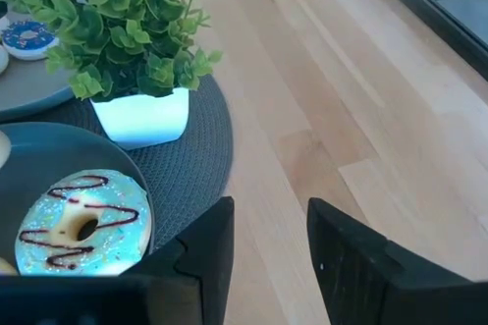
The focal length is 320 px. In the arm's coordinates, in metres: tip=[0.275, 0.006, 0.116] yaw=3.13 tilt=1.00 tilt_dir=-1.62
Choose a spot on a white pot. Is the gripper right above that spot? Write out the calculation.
White pot: pixel (141, 116)
Where the gripper would land: (246, 310)
Error right in the image ≈ -0.080 m
Error up in the image ≈ 0.115 m
Image right, in the arm's axes = (cos(yaw), sin(yaw)) = (cos(3.13), sin(3.13)) = (-1.000, 0.012)
Image up, in the arm's axes = (-sin(yaw), cos(yaw)) = (-0.012, -1.000)
Move = error right × image right + error up × image up = -0.080 × (-1.000, 0.012) + 0.115 × (-0.012, -1.000) = (0.079, -0.116) m
Target = tip + move = (0.275, 0.006) + (0.079, -0.116) = (0.354, -0.110) m
Length of the move = √(0.079² + (-0.116)²) = 0.140 m
Lined up (within 0.02 m)? 0.140 ≥ 0.02, so no
